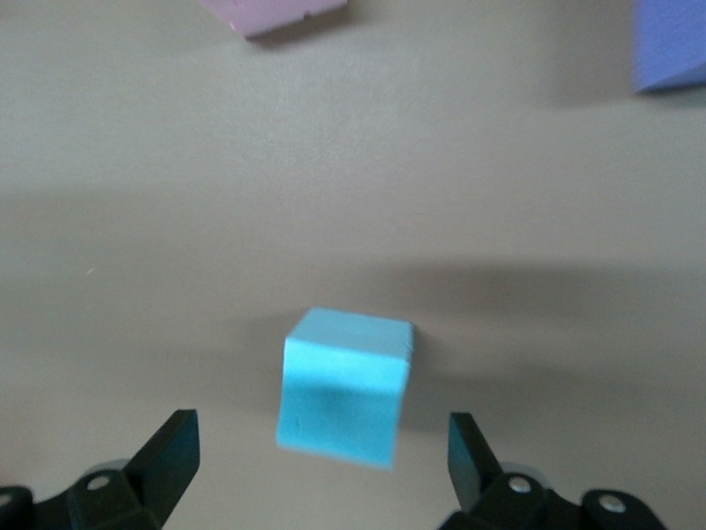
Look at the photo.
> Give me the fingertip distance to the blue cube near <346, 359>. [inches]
Around 1.8 in to the blue cube near <346, 359>.
